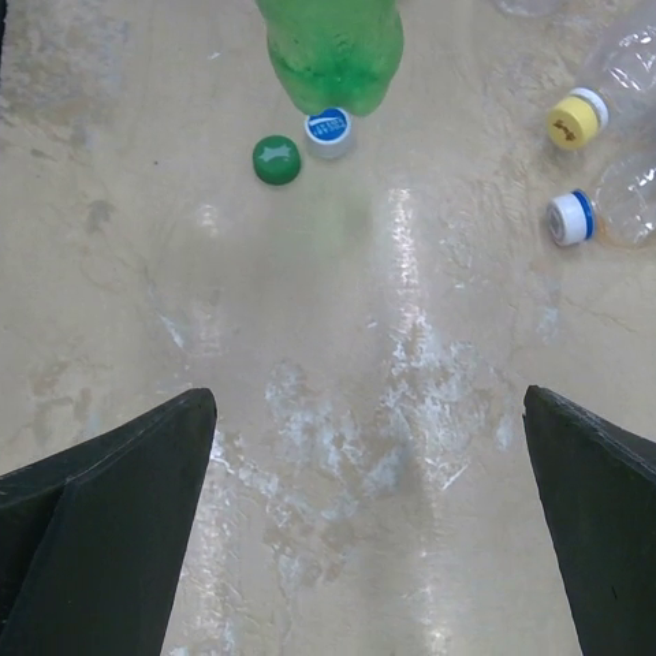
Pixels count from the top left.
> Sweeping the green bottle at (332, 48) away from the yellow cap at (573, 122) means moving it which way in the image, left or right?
left
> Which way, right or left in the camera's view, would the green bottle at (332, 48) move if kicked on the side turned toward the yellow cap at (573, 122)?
left
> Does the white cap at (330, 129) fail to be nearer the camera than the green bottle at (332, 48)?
yes
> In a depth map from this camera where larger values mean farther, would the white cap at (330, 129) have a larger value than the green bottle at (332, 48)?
yes
